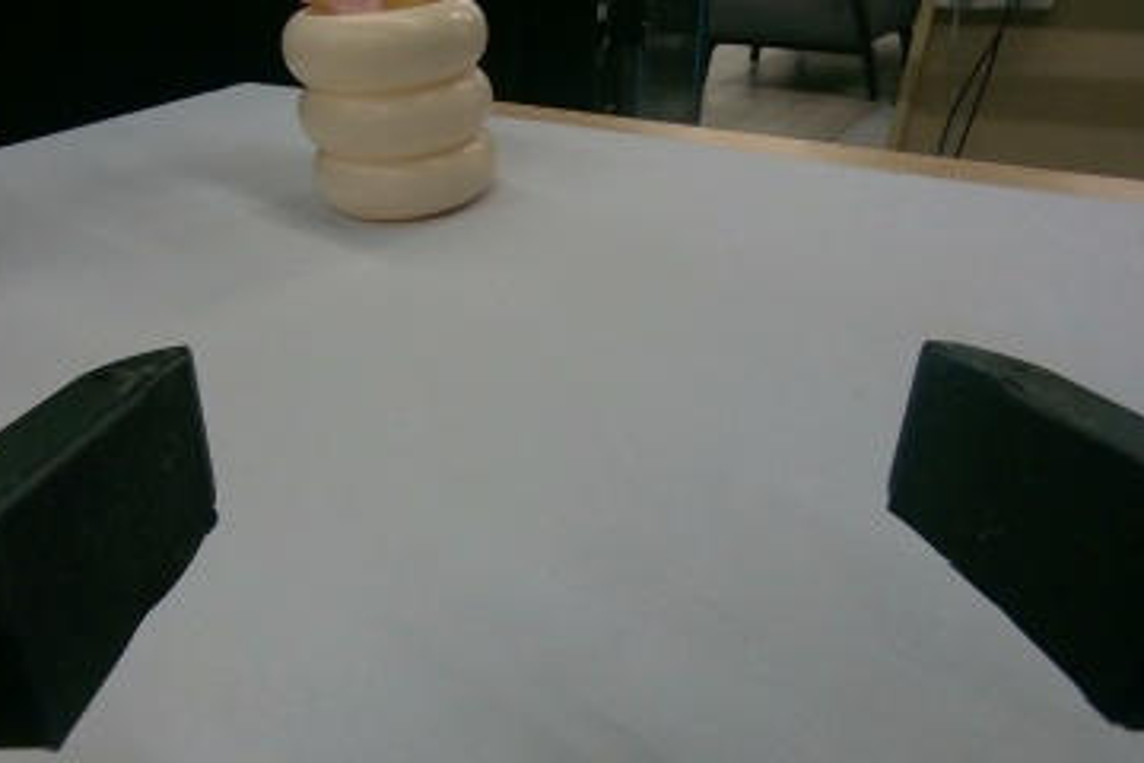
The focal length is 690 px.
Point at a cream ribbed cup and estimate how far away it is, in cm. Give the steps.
Position in the image: (395, 106)
Opposite edges: (300, 109), (490, 109)
Apparent size = 490 - 300 = 190 px
True size ≈ 9.6 cm
Depth = focal length × true size / apparent size = 690 × 9.6 / 190 = 34.9 cm
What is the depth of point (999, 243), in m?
0.298
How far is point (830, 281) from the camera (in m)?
0.283
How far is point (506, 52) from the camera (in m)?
1.428
